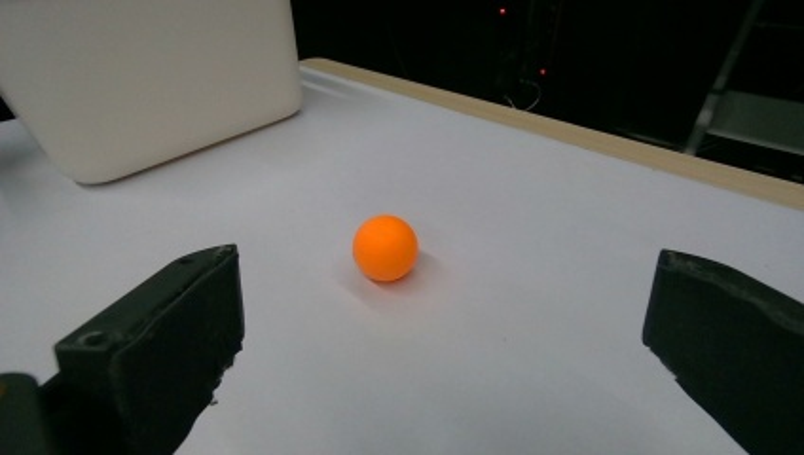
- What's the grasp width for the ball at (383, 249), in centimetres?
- approximately 3.9 centimetres
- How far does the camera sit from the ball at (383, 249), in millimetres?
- approximately 235 millimetres
